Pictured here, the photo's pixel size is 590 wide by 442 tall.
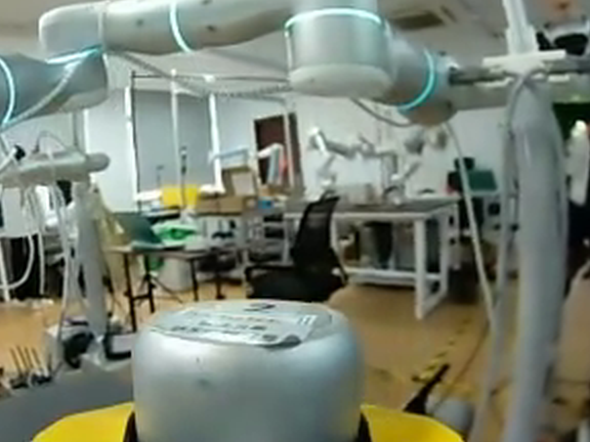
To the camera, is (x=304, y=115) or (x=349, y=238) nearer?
(x=349, y=238)

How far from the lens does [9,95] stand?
41.5 centimetres

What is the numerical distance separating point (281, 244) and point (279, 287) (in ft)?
7.266

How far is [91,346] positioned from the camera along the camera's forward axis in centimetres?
191.5

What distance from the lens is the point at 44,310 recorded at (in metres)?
3.415

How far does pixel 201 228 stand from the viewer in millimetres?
4478

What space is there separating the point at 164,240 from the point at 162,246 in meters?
0.129

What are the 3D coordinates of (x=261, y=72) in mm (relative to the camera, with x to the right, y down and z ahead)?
(-378, -1754, 4908)

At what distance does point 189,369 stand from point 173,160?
505.4 centimetres

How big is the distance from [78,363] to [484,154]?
407.6 centimetres

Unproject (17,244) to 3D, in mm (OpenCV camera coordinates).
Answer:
(-2826, 240, 3788)

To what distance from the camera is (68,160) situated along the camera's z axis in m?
1.681

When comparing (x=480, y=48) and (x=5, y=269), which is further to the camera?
(x=480, y=48)

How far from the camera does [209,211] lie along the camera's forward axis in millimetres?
4362

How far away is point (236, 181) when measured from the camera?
4.367 m

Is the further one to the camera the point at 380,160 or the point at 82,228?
the point at 380,160

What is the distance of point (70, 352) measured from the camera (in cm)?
193.1
